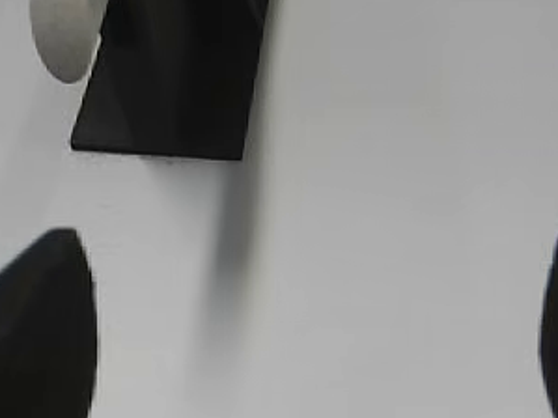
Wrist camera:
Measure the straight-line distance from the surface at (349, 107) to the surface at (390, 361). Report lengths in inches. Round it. roughly 5 in
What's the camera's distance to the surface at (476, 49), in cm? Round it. roughly 44 cm
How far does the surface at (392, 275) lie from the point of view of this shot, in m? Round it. roughly 0.38 m
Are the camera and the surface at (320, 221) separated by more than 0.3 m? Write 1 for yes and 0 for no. 1
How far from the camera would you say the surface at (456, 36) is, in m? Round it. roughly 0.45 m
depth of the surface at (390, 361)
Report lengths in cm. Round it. roughly 36 cm
